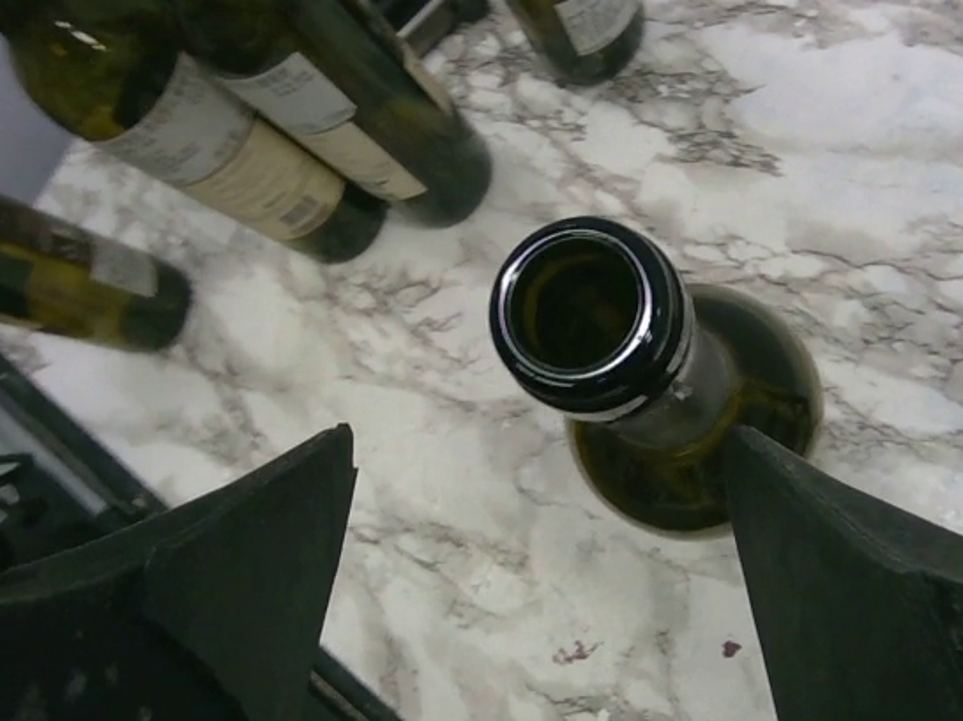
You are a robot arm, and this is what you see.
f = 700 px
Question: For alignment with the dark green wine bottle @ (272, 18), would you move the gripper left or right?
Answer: Left for the dark green wine bottle @ (272, 18).

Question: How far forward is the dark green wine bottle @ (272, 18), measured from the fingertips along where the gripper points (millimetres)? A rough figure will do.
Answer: 198 millimeters ahead.

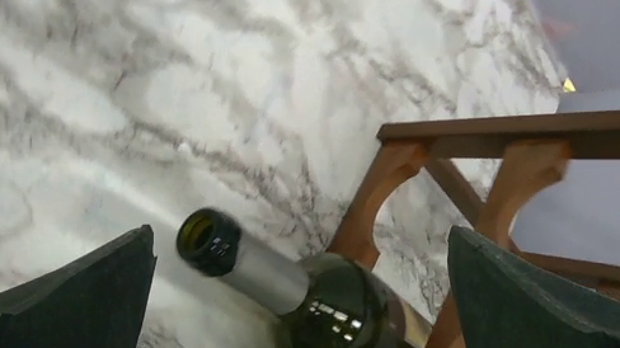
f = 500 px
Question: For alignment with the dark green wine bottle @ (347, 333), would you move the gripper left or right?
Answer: Right for the dark green wine bottle.

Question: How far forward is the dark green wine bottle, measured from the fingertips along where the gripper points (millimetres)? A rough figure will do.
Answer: 27 millimeters ahead.

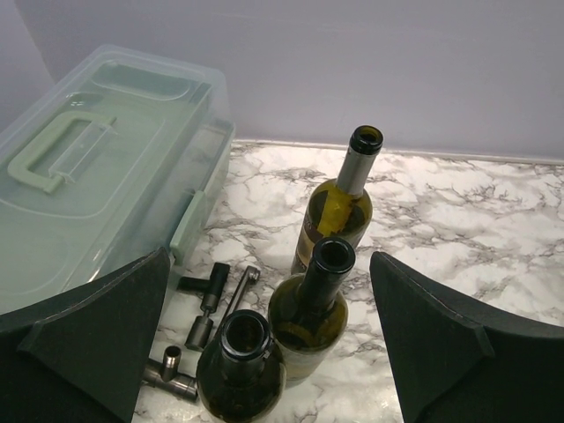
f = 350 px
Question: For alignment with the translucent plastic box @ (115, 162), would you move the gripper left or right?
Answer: Left for the translucent plastic box.

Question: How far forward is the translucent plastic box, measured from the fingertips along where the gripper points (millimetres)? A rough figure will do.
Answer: 197 millimeters ahead.

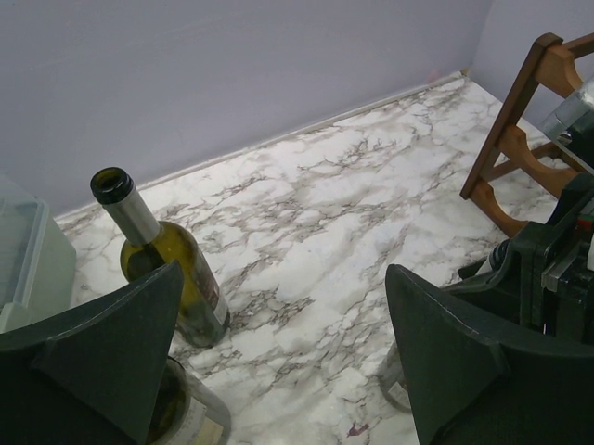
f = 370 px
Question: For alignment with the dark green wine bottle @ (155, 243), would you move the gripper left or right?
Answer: Left for the dark green wine bottle @ (155, 243).

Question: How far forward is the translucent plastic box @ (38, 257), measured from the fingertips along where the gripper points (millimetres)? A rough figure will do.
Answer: 176 millimeters ahead.

